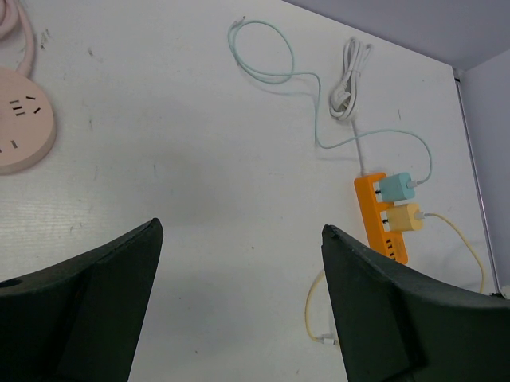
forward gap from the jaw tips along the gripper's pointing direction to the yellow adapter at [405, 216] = 20 centimetres.
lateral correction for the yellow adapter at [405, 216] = Right: 24 centimetres.
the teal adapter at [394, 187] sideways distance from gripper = Right: 23 centimetres.
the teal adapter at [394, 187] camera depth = 49 centimetres.
